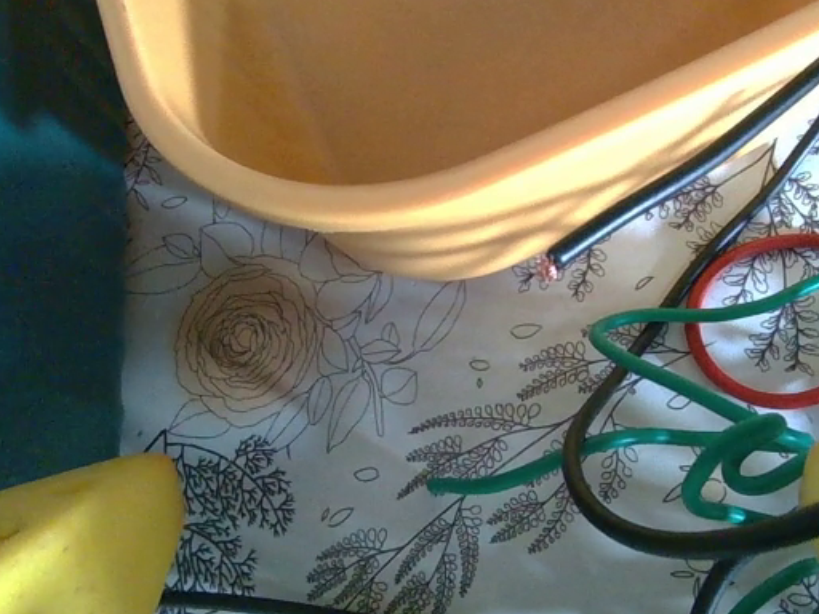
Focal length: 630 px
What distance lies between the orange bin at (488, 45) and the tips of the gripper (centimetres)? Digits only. 11.9
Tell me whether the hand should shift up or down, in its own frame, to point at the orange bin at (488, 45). up
